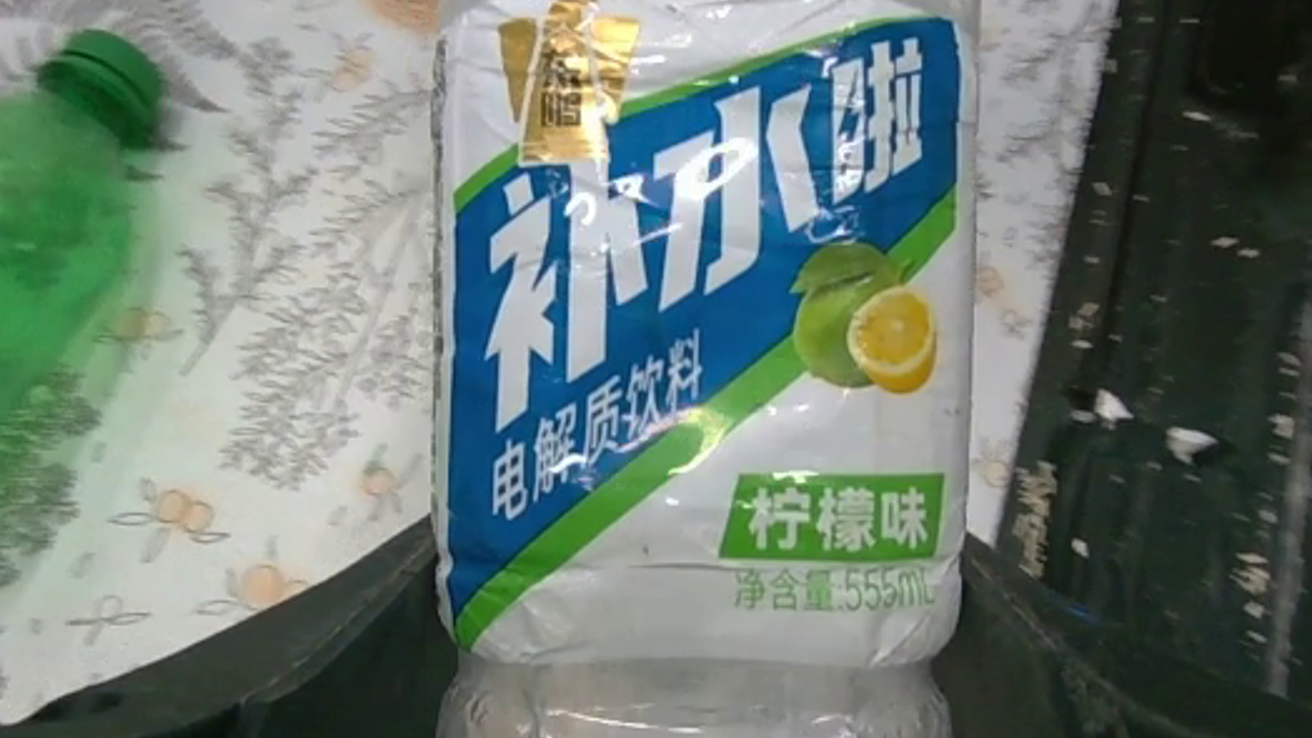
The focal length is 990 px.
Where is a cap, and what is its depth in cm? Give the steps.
Location: (96, 71)
Endpoints: (90, 111), (135, 45)
Size in the image = sqrt((135 - 90)**2 + (111 - 45)**2) = 80 px
True size ~ 2.5 cm
Depth = focal length * true size / size in the image = 990 * 2.5 / 80 = 30.9 cm
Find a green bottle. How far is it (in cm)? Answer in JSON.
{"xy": [31, 196], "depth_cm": 26.0}
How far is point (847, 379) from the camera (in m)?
0.100
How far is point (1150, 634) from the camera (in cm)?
28.9
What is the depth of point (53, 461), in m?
0.282
